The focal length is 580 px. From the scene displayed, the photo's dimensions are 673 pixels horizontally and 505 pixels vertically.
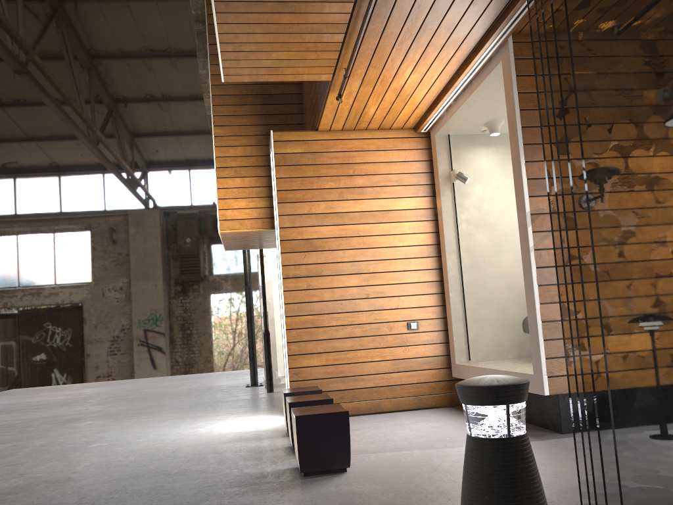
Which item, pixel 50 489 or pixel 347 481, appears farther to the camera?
pixel 50 489

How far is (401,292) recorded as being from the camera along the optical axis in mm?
6252

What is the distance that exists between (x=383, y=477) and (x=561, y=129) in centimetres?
238

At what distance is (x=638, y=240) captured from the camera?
1759mm

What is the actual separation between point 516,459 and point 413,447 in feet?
7.80

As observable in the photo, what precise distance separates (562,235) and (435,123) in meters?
4.53

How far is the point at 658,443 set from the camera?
171cm

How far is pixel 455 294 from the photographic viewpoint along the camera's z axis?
6.15m

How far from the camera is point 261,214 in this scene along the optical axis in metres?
7.31

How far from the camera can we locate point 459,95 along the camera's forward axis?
5.43 metres

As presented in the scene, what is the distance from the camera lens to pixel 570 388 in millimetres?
1921

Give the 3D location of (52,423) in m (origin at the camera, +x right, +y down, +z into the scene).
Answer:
(-3.64, 1.81, 7.45)

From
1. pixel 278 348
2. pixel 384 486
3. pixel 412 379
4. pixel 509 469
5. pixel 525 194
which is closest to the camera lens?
pixel 509 469

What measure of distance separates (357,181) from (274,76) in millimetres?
1724

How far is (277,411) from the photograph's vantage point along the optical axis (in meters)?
6.95

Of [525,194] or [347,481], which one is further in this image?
[525,194]

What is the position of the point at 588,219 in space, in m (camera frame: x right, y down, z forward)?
(0.79, -0.20, 1.83)

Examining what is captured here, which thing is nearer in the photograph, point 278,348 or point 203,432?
point 203,432

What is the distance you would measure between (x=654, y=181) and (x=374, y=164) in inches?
185

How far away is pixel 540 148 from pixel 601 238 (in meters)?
2.90

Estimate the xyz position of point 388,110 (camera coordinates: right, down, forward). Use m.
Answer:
(0.52, -1.72, 5.84)

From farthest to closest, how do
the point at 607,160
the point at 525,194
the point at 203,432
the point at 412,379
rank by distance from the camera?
the point at 412,379, the point at 203,432, the point at 525,194, the point at 607,160

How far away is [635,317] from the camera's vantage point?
5.69 ft
